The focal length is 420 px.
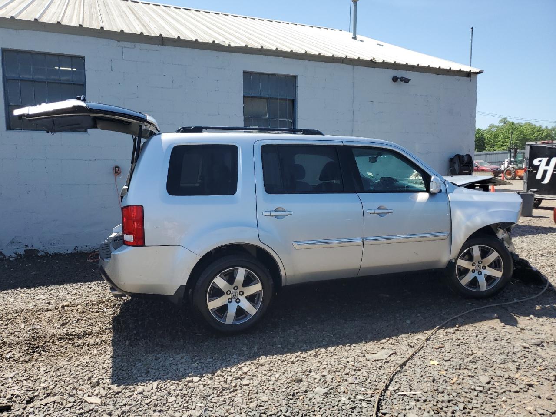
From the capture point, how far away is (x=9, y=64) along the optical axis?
23.7ft

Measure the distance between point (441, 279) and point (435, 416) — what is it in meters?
2.34

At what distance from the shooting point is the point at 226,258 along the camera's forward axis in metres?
3.89

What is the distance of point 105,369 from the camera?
135 inches

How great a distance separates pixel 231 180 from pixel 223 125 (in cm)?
492

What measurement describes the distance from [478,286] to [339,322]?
5.71ft

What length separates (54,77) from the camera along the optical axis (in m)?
7.48

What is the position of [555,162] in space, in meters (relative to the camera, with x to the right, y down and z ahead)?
(8.44, -1.41, 12.84)

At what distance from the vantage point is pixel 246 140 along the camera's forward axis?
414 centimetres

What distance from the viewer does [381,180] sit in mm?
4582

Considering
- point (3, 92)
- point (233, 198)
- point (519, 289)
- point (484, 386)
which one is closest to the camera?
point (484, 386)

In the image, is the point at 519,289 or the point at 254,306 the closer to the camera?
the point at 254,306

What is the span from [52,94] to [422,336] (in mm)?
7194

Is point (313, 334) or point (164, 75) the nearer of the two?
point (313, 334)

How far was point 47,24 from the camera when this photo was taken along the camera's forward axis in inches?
284

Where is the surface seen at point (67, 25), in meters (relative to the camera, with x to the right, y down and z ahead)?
(-3.65, -3.16, 7.31)

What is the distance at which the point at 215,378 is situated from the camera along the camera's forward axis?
3271mm

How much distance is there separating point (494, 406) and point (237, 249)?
240 cm

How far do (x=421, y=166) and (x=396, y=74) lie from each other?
6.34 m

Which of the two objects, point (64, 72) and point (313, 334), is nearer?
point (313, 334)

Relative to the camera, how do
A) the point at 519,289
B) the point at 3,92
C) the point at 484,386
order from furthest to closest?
1. the point at 3,92
2. the point at 519,289
3. the point at 484,386

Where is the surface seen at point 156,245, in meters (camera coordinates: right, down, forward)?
(-1.06, 0.32, 3.68)

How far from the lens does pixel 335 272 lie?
432 cm
